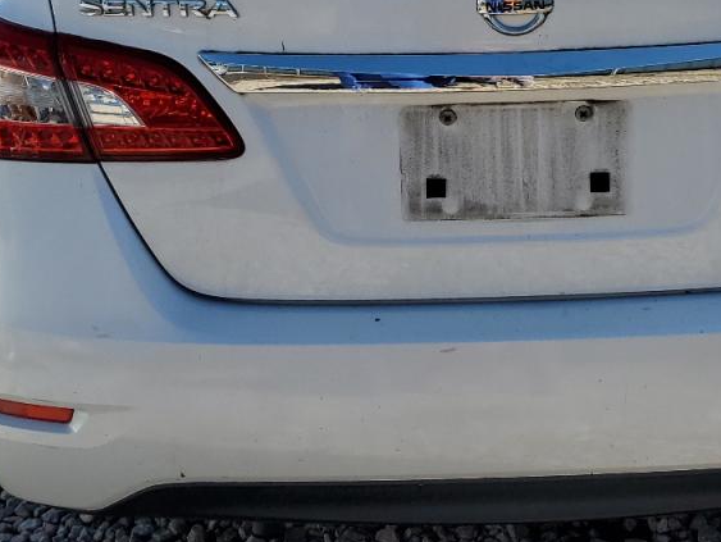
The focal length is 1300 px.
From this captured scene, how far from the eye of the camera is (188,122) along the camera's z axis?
193cm

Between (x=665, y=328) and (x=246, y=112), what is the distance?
70 cm

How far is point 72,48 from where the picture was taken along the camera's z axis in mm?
1959

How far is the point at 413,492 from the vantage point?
2071mm

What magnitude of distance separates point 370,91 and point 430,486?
63cm

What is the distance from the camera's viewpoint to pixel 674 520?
273cm

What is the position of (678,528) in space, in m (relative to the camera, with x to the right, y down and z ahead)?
(0.66, 0.53, 2.70)

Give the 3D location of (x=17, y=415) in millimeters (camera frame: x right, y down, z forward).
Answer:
(-543, 226, 2153)

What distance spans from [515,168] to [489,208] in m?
0.07

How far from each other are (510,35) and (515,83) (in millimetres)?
70

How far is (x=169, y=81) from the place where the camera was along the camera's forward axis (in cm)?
192

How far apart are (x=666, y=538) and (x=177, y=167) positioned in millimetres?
1348

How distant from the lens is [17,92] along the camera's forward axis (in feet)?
6.62

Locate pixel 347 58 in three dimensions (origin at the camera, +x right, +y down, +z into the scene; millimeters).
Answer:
(-18, -304, 1850)

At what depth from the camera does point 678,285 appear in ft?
6.42

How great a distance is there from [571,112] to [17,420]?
1.01 metres

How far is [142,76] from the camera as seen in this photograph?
1.93 m

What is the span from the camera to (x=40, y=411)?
6.95ft
